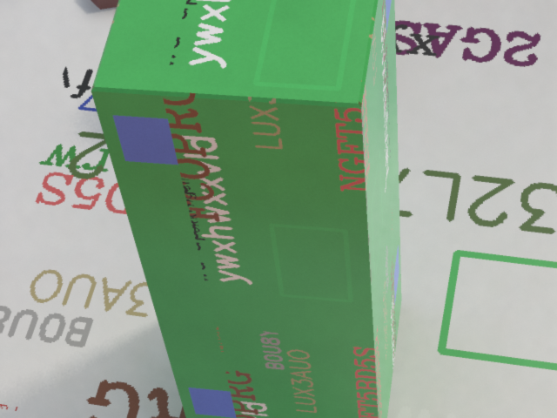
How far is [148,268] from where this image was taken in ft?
1.343

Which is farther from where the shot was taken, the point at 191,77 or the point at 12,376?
the point at 12,376

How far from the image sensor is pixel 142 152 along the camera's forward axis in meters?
0.364

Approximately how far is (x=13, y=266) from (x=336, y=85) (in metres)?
0.258

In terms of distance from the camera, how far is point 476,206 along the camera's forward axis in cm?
55.9

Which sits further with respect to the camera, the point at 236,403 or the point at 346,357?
the point at 236,403

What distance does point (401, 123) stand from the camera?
1.931 feet

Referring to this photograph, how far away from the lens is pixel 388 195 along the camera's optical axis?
1.431ft

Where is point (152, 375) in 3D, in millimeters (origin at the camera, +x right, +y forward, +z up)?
(-48, 526, -63)

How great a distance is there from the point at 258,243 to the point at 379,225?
4.1cm

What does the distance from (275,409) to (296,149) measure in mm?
144

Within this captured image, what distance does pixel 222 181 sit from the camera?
0.368 meters

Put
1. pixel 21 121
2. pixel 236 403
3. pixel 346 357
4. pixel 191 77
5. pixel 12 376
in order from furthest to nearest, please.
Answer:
pixel 21 121, pixel 12 376, pixel 236 403, pixel 346 357, pixel 191 77

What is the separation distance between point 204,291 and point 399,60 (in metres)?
0.227

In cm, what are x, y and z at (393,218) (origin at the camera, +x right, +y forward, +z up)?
(3.9, 46.5, -0.3)

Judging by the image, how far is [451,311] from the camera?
0.531m

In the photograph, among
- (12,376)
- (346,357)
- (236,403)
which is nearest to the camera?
(346,357)

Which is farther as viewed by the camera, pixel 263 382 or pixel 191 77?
pixel 263 382

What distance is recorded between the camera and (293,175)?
14.23 inches

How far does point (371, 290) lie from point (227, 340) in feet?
0.192

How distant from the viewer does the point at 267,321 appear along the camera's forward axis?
42.3 cm

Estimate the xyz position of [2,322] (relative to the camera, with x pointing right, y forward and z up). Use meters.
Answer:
(-0.109, 0.546, -0.045)

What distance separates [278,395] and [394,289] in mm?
63
